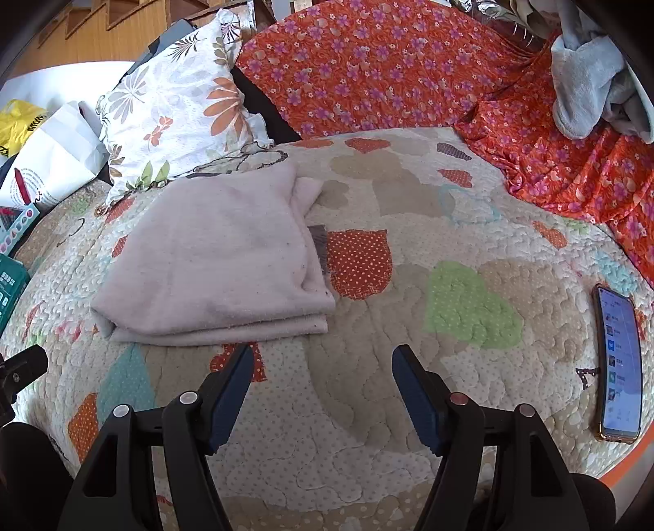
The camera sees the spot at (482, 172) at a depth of 34 centimeters.
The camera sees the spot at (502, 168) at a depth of 34 centimeters.
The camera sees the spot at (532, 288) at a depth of 18 centimeters.
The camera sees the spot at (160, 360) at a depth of 16 centimeters.
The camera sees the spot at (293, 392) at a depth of 14 centimeters.
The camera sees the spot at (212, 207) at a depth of 21 centimeters.
